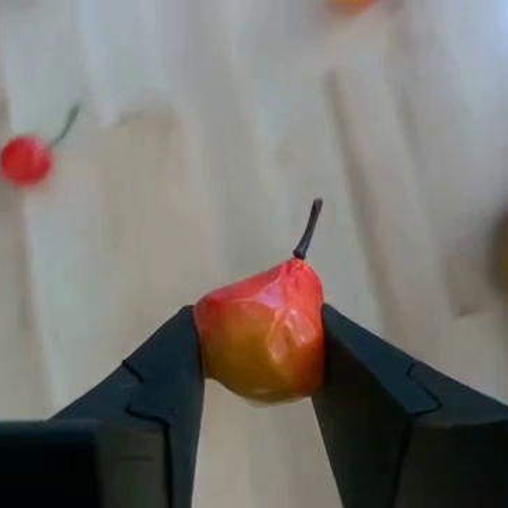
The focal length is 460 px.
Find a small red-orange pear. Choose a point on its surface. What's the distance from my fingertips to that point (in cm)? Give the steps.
Where the fingertips would meet: at (265, 329), depth ≈ 10.9 cm
Small red-orange pear: at (261, 330), depth ≈ 8.6 cm
Ahead = object depth − fingertip depth = 8.6 − 10.9 = -2.3 cm
Right of the fingertips ≈ -0.3 cm
Down from the fingertips ≈ -0.4 cm
Distance = √(ahead² + right² + down²) = √((-2.3)² + (-0.3)² + (-0.4)²) = 2.4 cm
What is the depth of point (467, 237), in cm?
26.1
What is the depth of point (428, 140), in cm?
26.7
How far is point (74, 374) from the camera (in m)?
0.229
